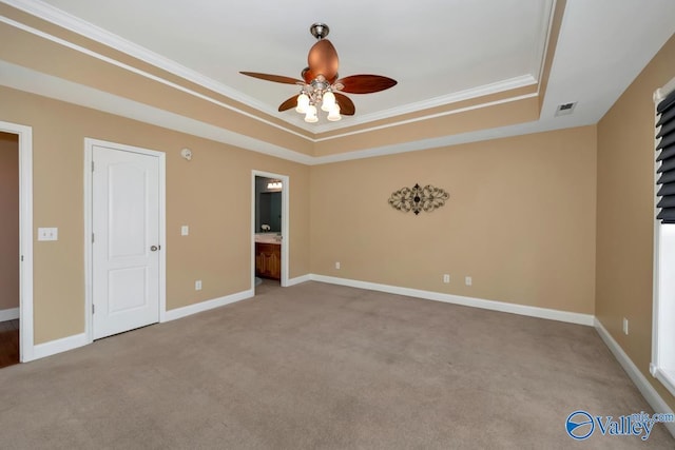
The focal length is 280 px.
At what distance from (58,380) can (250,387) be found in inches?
62.1

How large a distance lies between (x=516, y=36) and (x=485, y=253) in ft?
8.89

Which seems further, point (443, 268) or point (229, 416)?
point (443, 268)

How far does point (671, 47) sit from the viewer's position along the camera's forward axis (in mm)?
1810

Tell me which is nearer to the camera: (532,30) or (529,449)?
(529,449)

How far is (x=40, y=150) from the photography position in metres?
2.60

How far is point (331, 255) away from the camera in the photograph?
5.68 metres

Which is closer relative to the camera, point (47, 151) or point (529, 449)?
point (529, 449)

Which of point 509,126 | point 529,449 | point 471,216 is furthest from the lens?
point 471,216

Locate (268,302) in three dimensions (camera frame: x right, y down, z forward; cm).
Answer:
(-108, 122, 433)

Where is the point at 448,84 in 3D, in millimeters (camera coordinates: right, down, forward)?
(1375, -1733, 3434)

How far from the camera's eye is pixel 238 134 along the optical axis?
3.79m

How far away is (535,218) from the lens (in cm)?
374

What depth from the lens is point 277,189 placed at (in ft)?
25.3

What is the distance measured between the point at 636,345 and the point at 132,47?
203 inches

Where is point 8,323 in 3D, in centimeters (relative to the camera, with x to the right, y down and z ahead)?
(-419, 125, 354)

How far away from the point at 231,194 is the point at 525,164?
4.26 m

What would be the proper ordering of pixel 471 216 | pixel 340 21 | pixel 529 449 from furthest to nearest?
pixel 471 216, pixel 340 21, pixel 529 449

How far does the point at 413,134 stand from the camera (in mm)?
4062

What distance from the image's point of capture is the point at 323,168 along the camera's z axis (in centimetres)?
575

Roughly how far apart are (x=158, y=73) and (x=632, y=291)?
4884 mm

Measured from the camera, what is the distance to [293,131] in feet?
15.4

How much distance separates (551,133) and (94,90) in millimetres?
5098
